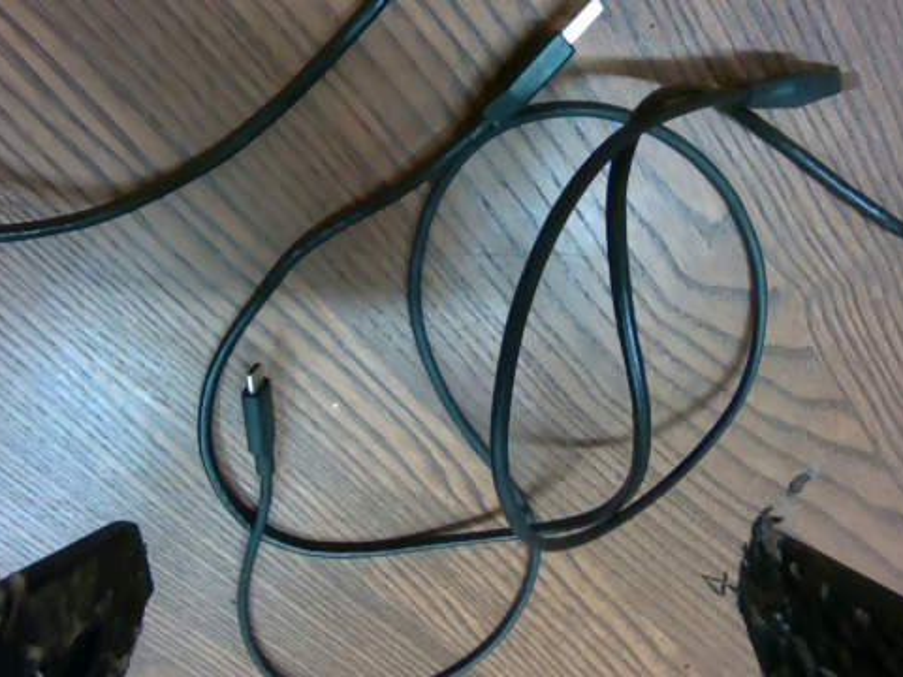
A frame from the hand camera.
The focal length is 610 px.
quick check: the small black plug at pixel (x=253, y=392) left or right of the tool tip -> left
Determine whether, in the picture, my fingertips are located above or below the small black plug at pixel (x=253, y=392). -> Below
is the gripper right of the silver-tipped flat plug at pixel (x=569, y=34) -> No
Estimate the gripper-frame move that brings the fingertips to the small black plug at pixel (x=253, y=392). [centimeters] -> left by 6.4, down by 3.2, forward by 10.2
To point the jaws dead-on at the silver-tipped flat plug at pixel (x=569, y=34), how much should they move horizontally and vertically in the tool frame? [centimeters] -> right by 3.2, up by 7.4
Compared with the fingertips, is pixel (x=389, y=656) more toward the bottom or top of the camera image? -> Bottom
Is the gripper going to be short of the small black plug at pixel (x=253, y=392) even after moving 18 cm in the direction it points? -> No
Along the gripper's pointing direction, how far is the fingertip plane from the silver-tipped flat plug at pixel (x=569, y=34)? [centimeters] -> 10.7
